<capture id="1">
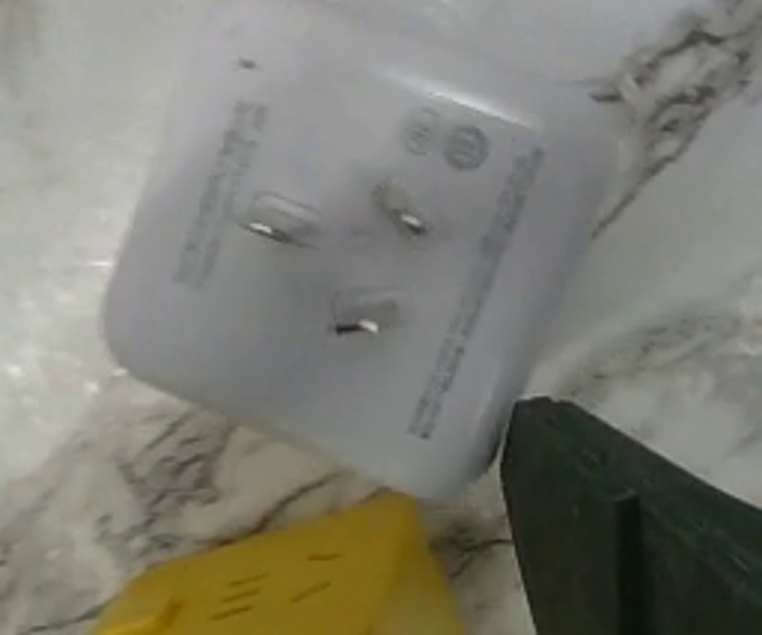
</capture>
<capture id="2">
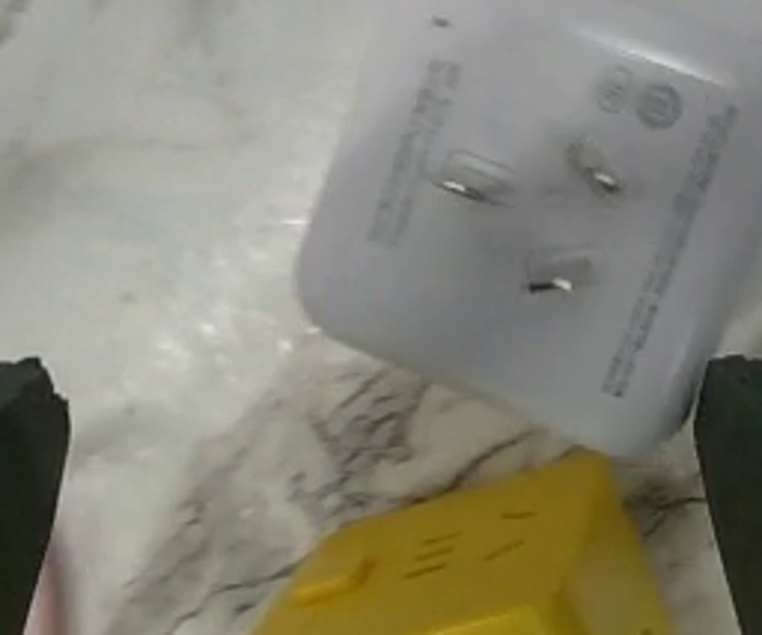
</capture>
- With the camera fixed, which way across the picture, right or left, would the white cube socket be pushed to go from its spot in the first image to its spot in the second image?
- Right.
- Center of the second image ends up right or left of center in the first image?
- Left.
